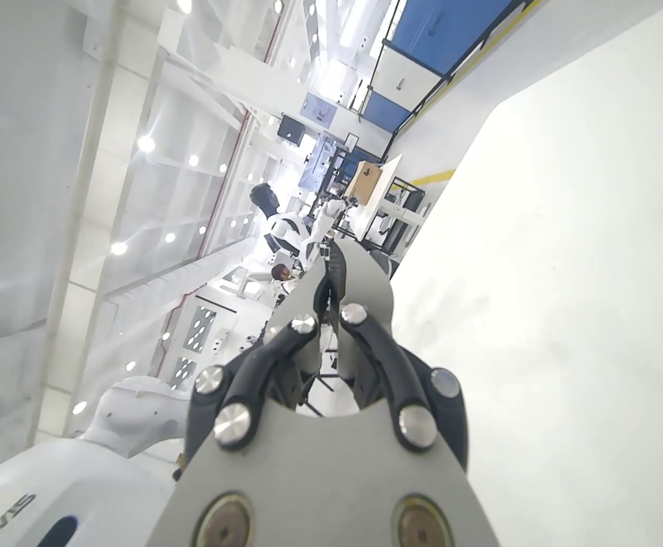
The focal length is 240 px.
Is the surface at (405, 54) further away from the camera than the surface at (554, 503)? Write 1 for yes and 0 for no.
1
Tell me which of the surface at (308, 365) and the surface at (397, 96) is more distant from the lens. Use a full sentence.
Of the surface at (308, 365) and the surface at (397, 96), the one sitting further away is the surface at (397, 96).
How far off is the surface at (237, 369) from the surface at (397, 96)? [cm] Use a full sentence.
In the real scene, the surface at (397, 96) and the surface at (237, 369) are separated by 491.8 cm, point to point.
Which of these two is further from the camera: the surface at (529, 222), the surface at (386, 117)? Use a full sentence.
Of the surface at (529, 222) and the surface at (386, 117), the more remote from the camera is the surface at (386, 117).
